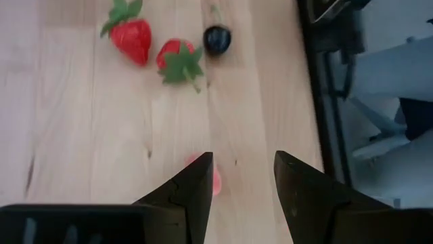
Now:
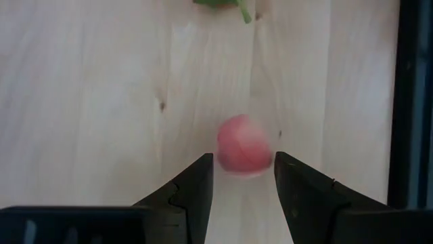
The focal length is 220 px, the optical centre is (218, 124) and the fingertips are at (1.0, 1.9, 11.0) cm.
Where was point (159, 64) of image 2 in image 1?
[144, 126]
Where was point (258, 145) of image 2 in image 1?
[219, 171]
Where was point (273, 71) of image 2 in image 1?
[225, 120]
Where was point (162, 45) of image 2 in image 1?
[145, 112]
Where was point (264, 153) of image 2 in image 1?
[222, 177]
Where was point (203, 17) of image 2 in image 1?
[171, 92]
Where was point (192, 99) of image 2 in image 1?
[170, 146]
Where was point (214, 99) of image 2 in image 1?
[186, 144]
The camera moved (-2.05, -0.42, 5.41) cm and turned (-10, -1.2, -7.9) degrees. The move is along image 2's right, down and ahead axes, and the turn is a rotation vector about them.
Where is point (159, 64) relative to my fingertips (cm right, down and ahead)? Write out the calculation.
In image 1: (144, 126)
Lens distortion: small
With the camera's turn undone = (144, 126) rotated by (10, 1.2, 7.9) degrees = (151, 77)
Disparity in y = 77 - 64 = 13 px
Pixels from centre = 77 - 124 = -47 px
Depth = (focal length * move down - pixels from centre * move ahead) / disparity = (220 * (-0.42) - (-47) * 5.41) / 13 = (-92.4 - (-254.27)) / 13 = 161.87 / 13 = 12.5 cm
Right of the camera = (x - centre x) * depth / focal length = (159 - 218) * 12.5 / 220 = -3.4 cm
Down from the camera = (y - centre y) * depth / focal length = (64 - 124) * 12.5 / 220 = -3.4 cm
From the fingertips = (right, down, depth) - fingertips = (-3.4, -3.4, 12.5) - (1.0, 1.9, 11.0) = (-4.4, -5.3, 1.5) cm
Is that point where the fingertips would close? no
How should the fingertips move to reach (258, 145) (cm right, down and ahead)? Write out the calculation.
In image 1: (219, 171)
Lens distortion: small
With the camera's turn undone = (219, 171) rotated by (10, 1.2, 7.9) degrees = (220, 132)
Disparity in x = 220 - 258 = -38 px
Pixels from centre = 220 - 218 = 2 px
Depth = (focal length * move right - pixels from centre * move ahead) / disparity = (220 * (-2.05) - 2 * 5.41) / (-38) = (-451 - 10.82) / (-38) = -461.82 / (-38) = 12.2 cm
Right of the camera = (x - centre x) * depth / focal length = (258 - 218) * 12.2 / 220 = 2.2 cm
Down from the camera = (y - centre y) * depth / focal length = (145 - 124) * 12.2 / 220 = 1.2 cm
From the fingertips = (right, down, depth) - fingertips = (2.2, 1.2, 12.2) - (1.0, 1.9, 11.0) = (1.2, -0.7, 1.2) cm
Is that point where the fingertips would close? maybe
